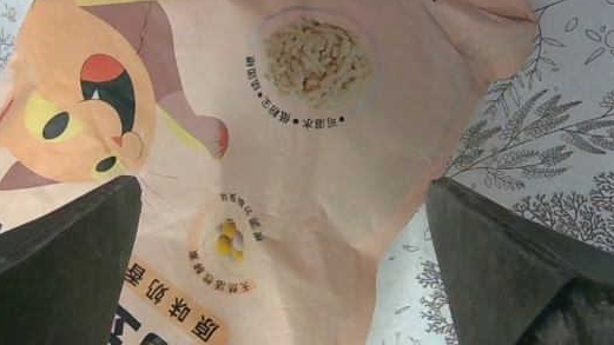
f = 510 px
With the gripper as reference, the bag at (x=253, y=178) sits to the left.
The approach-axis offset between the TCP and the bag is 2.0 cm.
